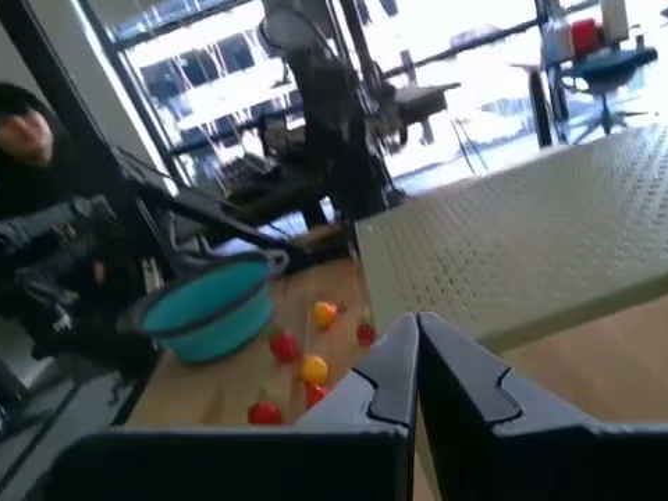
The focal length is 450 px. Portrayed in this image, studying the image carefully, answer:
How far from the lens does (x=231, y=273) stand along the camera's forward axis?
720mm

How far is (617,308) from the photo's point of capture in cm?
21.5

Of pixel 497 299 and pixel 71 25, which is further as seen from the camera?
pixel 71 25

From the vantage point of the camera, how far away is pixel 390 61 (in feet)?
11.393

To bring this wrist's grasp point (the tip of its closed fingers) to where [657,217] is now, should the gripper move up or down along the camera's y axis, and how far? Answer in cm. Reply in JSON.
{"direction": "up", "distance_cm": 3.8}

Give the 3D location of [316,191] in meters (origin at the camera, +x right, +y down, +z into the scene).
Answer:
(-0.037, -0.137, 1.051)

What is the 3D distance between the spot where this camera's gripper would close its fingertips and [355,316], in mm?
478

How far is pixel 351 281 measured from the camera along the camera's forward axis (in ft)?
2.214

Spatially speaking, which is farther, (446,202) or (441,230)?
(446,202)

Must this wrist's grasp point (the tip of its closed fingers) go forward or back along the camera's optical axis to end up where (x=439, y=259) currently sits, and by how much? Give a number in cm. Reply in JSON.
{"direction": "forward", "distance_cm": 19.6}

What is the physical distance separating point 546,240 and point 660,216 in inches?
2.61

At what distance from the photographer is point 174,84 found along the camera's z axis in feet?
11.631

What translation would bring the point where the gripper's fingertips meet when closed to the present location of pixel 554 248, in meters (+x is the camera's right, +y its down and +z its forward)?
(0.112, -0.020, 0.152)

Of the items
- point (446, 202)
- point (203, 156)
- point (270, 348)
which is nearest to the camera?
point (446, 202)

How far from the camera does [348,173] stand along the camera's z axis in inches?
27.69

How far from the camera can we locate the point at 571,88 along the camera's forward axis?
2946 millimetres

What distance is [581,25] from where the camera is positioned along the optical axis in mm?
2015

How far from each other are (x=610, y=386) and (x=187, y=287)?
0.583 meters

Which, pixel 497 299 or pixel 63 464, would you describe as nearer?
pixel 63 464

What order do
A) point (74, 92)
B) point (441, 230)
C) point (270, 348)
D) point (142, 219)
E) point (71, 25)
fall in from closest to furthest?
point (441, 230) < point (270, 348) < point (74, 92) < point (142, 219) < point (71, 25)

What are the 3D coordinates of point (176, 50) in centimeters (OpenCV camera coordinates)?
(-116.5, -148.7, 346.5)

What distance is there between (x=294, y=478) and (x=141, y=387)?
0.662 m

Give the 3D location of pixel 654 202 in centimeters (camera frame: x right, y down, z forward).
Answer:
(20.3, -3.0, 26.4)

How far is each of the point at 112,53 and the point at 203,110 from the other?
0.722 meters

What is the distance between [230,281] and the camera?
0.722 m

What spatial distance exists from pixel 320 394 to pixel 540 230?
255 mm

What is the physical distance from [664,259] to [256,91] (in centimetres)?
362.2
